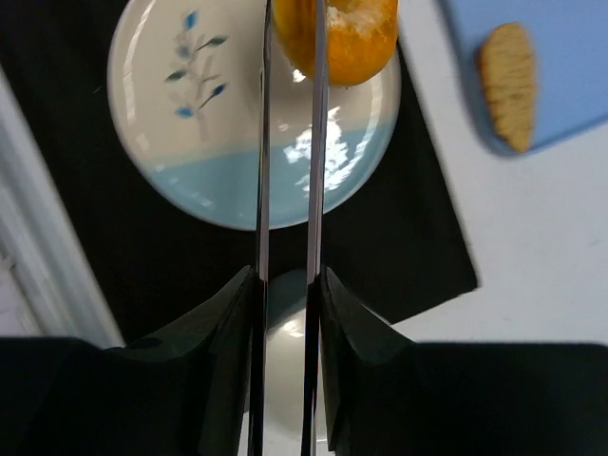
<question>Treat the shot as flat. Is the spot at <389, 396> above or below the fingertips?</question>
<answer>The spot at <389, 396> appears below the fingertips in the shot.</answer>
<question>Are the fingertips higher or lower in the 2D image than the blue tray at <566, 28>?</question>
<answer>The fingertips are lower in the 2D image.</answer>
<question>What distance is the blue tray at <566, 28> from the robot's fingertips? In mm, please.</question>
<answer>349 mm from the fingertips.</answer>
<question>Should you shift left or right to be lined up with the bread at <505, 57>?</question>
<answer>Going by the photo, right.</answer>
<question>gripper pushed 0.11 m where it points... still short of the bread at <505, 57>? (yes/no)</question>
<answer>Yes</answer>
